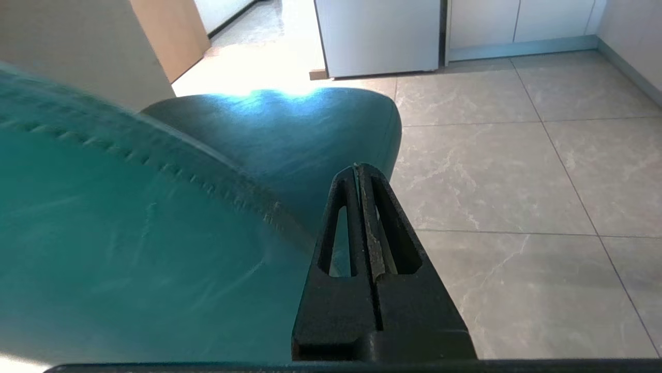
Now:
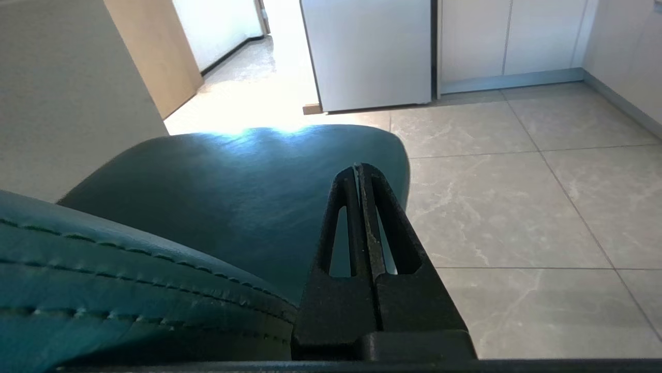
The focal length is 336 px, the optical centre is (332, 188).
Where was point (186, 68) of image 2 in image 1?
[194, 32]
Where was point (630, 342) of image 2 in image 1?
[601, 300]
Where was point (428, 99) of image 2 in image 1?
[435, 66]
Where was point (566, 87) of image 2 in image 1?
[578, 56]
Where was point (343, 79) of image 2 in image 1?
[350, 44]
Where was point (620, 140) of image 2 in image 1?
[625, 112]
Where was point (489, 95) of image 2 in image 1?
[497, 63]
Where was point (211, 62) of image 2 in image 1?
[219, 24]
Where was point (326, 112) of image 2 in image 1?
[332, 77]
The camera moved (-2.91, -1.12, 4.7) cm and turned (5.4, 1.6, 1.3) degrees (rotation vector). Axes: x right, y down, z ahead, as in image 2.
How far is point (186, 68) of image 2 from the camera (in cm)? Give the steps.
Same point in image 1: (194, 32)
Lens distortion: small
Corrected for the turn = (194, 32) rotated by (-5.4, -1.6, -1.3) degrees = (185, 71)
Disparity in y = 71 - 68 = 3 px, too small to triangulate
Estimated depth ≈ 263.3 cm
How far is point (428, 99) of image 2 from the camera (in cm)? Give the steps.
Same point in image 1: (435, 66)
Lens distortion: small
Corrected for the turn = (435, 66) rotated by (-5.4, -1.6, -1.3) degrees = (420, 99)
Disparity in x = 420 - 428 = -8 px, too small to triangulate
Estimated depth ≈ 180.2 cm
